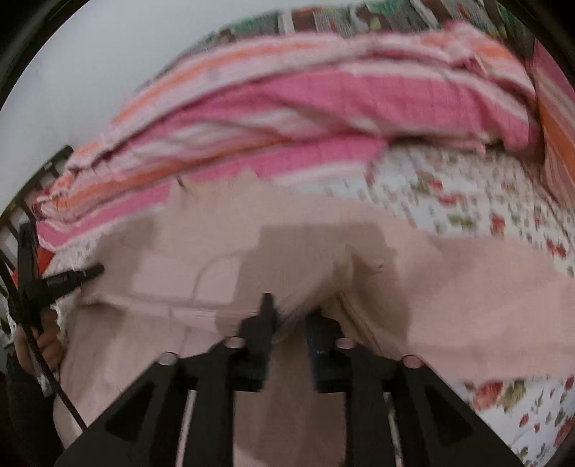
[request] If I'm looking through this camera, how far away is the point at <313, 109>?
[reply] 23.8 centimeters
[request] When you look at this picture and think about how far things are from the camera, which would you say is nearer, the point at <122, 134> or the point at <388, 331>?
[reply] the point at <388, 331>
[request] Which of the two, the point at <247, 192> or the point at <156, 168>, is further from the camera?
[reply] the point at <156, 168>
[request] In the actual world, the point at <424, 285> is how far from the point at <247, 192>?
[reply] 21.1 centimeters
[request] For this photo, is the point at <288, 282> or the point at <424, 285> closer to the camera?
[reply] the point at <424, 285>
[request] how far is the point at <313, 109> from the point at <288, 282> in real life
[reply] 21.4 centimeters
